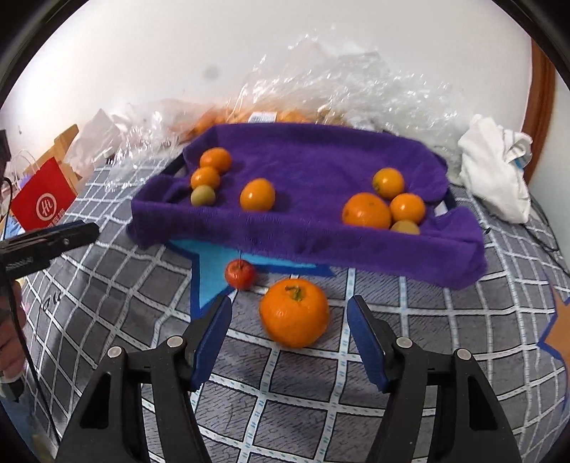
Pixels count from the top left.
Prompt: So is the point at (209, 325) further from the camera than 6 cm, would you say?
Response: yes

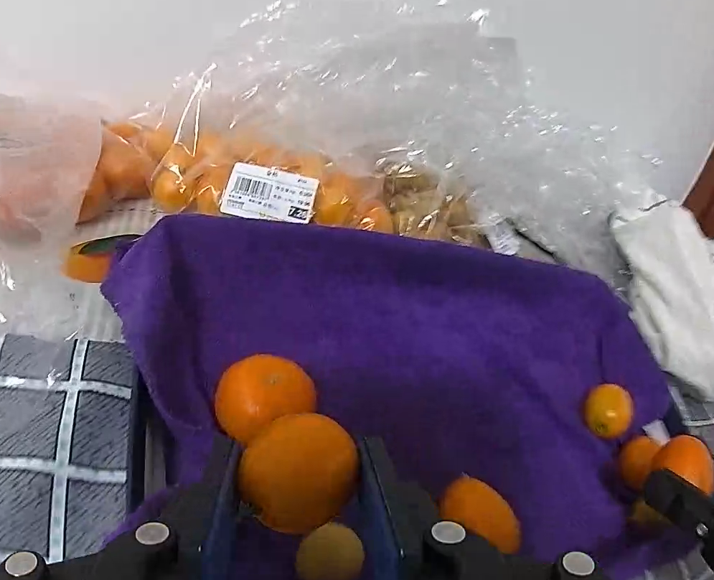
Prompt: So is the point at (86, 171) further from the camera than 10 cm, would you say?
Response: yes

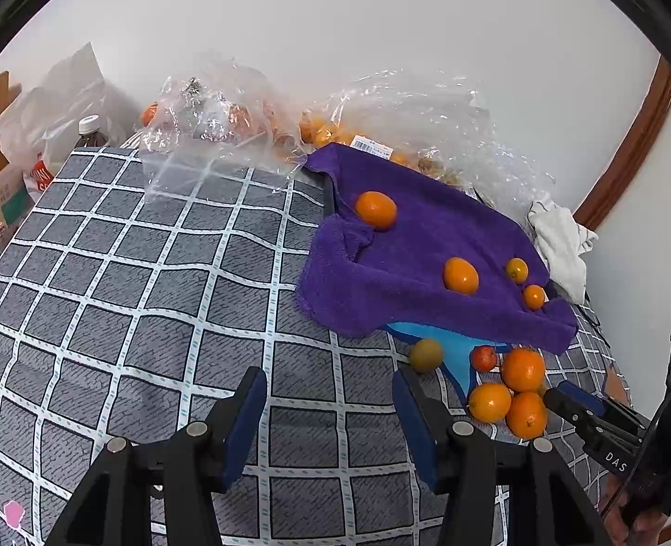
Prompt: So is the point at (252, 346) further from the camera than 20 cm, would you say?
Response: no

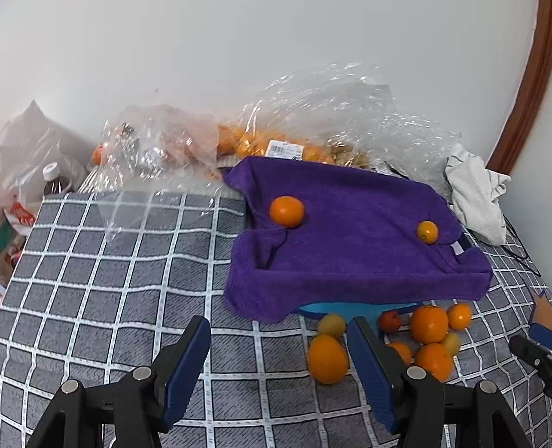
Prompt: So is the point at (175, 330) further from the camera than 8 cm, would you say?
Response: yes

